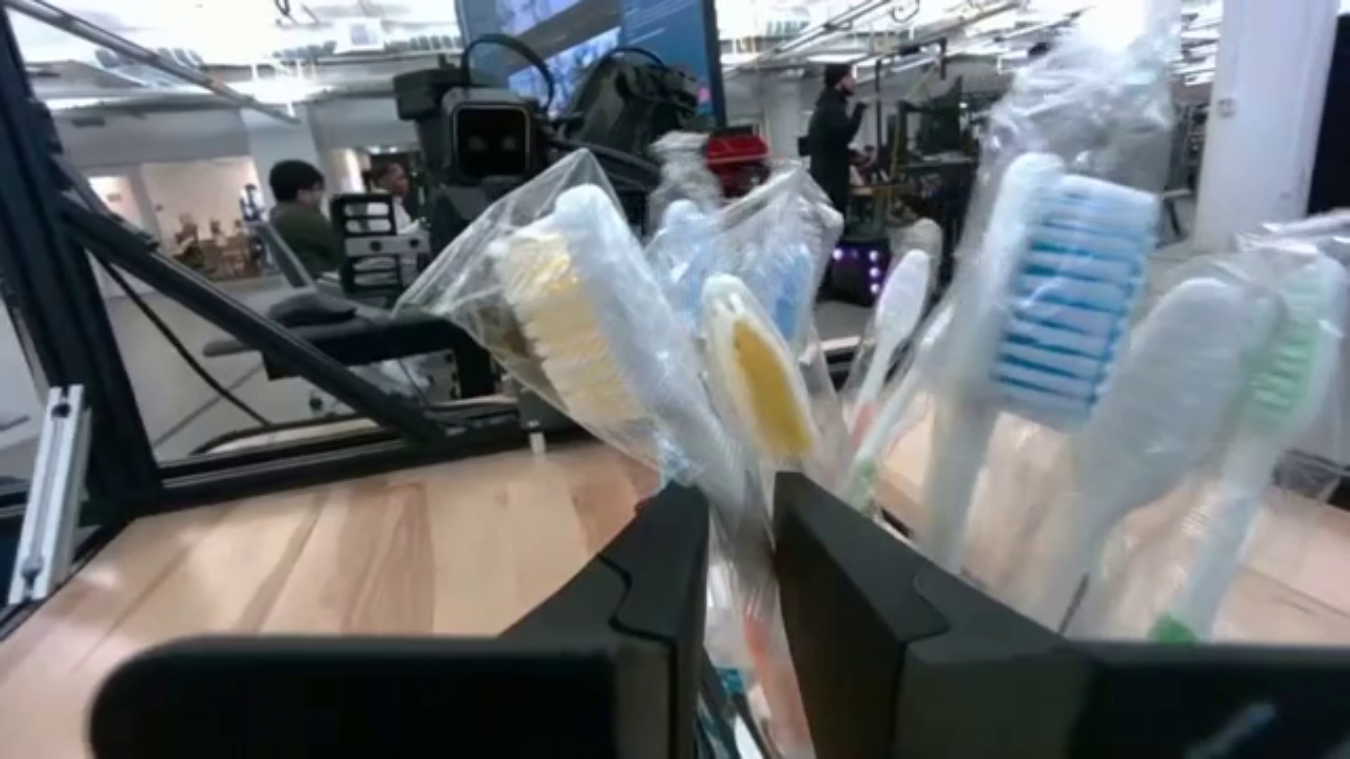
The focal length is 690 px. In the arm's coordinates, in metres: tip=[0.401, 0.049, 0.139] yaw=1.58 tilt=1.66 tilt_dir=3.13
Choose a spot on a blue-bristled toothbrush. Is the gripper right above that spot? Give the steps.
Blue-bristled toothbrush: at (1043, 306)
Where the gripper would land: (740, 497)
Offset right in the image ≈ 0.046 m
Offset up in the image ≈ -0.003 m
Image right, in the arm's axes = (cos(yaw), sin(yaw)) = (cos(1.58), sin(1.58)) = (-0.009, 1.000)
Image up, in the arm's axes = (-sin(yaw), cos(yaw)) = (-1.000, -0.009)
Move = offset right × image right + offset up × image up = 0.046 × (-0.009, 1.000) + (-0.003) × (-1.000, -0.009) = (0.003, 0.046) m
Goal = tip + move = (0.401, 0.049) + (0.003, 0.046) = (0.404, 0.095) m
Distance to move = √(0.003² + 0.046²) = 0.046 m
Lined up (within 0.02 m)? 0.046 ≥ 0.02, so no
